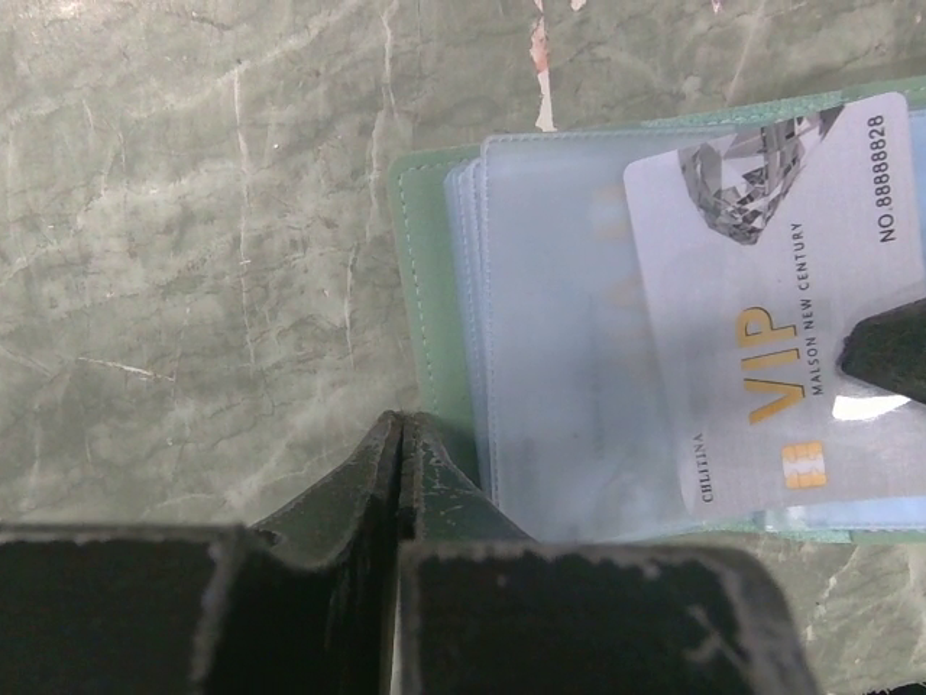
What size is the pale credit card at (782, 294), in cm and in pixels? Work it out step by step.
Actual span: about 8.2 cm
Edge pixels: (764, 127), (806, 502)
Span in the image = sqrt((806 - 764)^2 + (502 - 127)^2) = 377 px
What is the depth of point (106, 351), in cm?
14.4
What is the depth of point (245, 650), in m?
0.04
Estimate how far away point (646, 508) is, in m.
0.14
